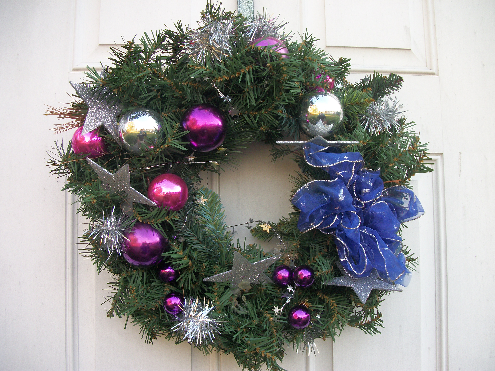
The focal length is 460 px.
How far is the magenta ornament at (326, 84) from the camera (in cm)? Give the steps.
Endpoints: (313, 87), (333, 87)
Actual size ~ 3.1 cm
Apparent size = 333 - 313 = 20 px
Distance = focal length * actual size / apparent size = 460 * 3.1 / 20 = 71.3 cm
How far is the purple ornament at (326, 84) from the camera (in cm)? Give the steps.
Endpoints: (313, 88), (333, 88)
Actual size ~ 3.1 cm
Apparent size = 333 - 313 = 20 px
Distance = focal length * actual size / apparent size = 460 * 3.1 / 20 = 71.3 cm
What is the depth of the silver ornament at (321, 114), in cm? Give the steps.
Endpoints: (323, 93), (323, 137)
Actual size ~ 6.5 cm
Apparent size = 137 - 93 = 44 px
Distance = focal length * actual size / apparent size = 460 * 6.5 / 44 = 68.0 cm
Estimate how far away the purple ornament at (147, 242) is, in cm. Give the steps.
Endpoints: (121, 244), (166, 244)
Actual size ~ 6.6 cm
Apparent size = 166 - 121 = 45 px
Distance = focal length * actual size / apparent size = 460 * 6.6 / 45 = 67.5 cm
